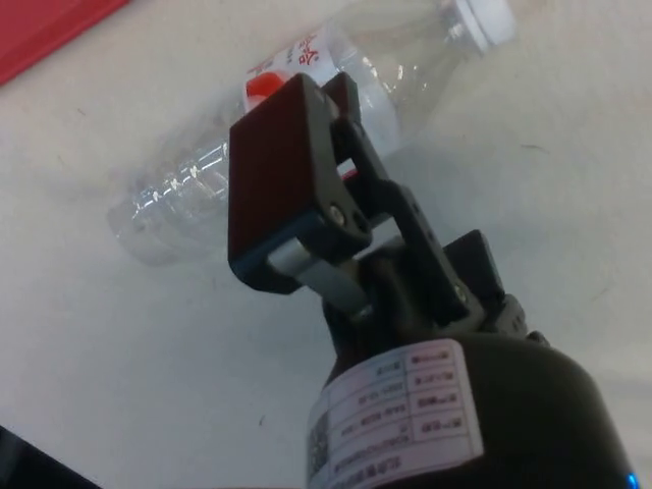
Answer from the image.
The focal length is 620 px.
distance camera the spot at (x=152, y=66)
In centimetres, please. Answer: 32.8
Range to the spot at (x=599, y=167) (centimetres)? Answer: 35.6
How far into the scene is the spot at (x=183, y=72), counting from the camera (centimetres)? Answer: 33.0
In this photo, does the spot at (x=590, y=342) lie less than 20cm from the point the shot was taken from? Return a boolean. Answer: False
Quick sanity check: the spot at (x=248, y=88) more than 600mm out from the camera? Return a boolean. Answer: False
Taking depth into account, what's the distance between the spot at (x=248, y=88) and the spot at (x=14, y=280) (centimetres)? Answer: 25.4
